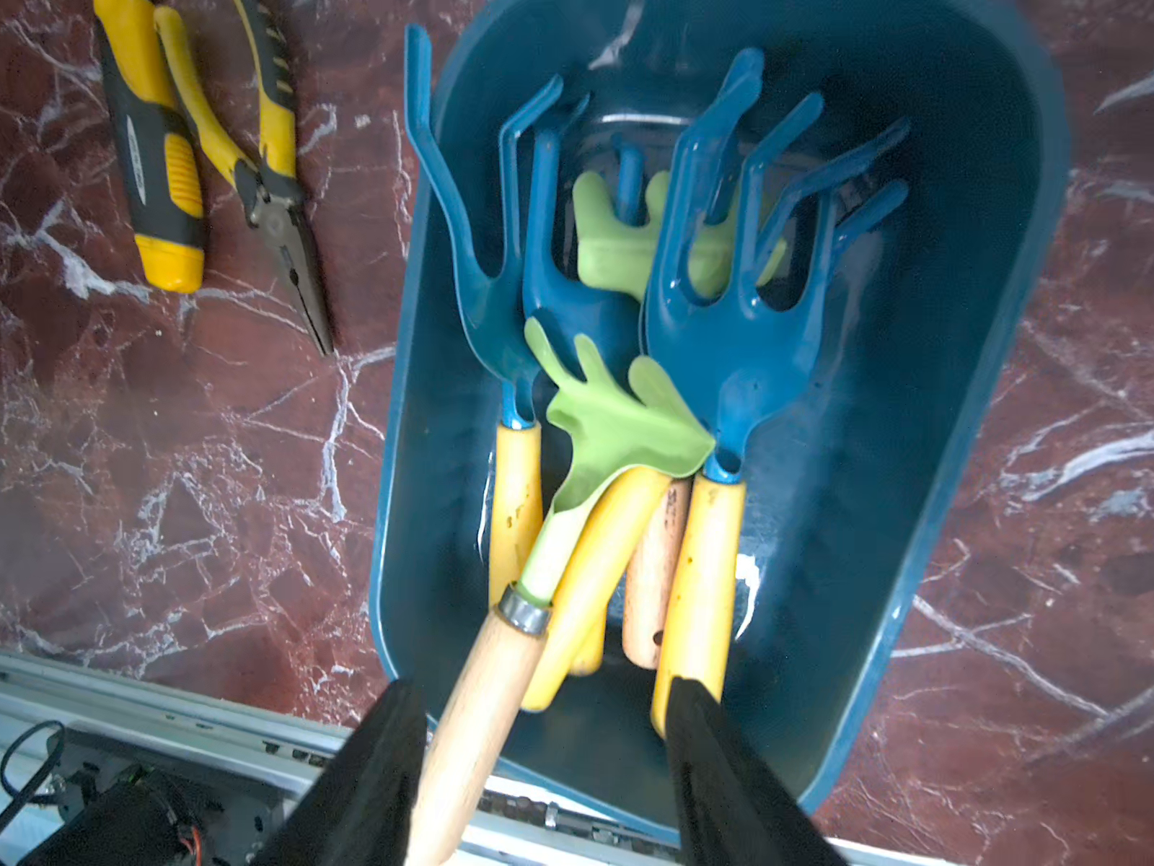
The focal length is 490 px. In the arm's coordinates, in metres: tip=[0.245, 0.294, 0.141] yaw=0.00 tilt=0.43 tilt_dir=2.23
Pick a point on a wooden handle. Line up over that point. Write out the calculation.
Wooden handle: pixel (657, 551)
Going straight down, the gripper lands at: (606, 546)
Gap right in the picture ≈ 0.017 m
Gap up in the picture ≈ -0.008 m
Picture right, in the arm's axes = (cos(yaw), sin(yaw)) = (cos(0.00), sin(0.00)) = (1.000, 0.000)
Picture up, in the arm's axes = (-sin(yaw), cos(yaw)) = (0.000, 1.000)
Move = gap right × picture right + gap up × picture up = 0.017 × (1.000, 0.000) + (-0.008) × (0.000, 1.000) = (0.017, -0.008) m
Target = tip + move = (0.245, 0.294) + (0.017, -0.008) = (0.262, 0.286) m
Distance to move = √(0.017² + (-0.008)²) = 0.019 m
Lined up before moving (within 0.02 m)? 0.019 < 0.02, so yes
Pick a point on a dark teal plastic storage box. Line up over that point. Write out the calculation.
Dark teal plastic storage box: pixel (854, 461)
Going straight down, the gripper lands at: (606, 546)
Gap right in the picture ≈ 0.085 m
Gap up in the picture ≈ 0.029 m
Picture right, in the arm's axes = (cos(yaw), sin(yaw)) = (cos(0.00), sin(0.00)) = (1.000, 0.000)
Picture up, in the arm's axes = (-sin(yaw), cos(yaw)) = (0.000, 1.000)
Move = gap right × picture right + gap up × picture up = 0.085 × (1.000, 0.000) + 0.029 × (0.000, 1.000) = (0.085, 0.029) m
Target = tip + move = (0.245, 0.294) + (0.085, 0.029) = (0.330, 0.323) m
Distance to move = √(0.085² + 0.029²) = 0.090 m
Lined up before moving (within 0.02 m)? 0.090 ≥ 0.02, so no
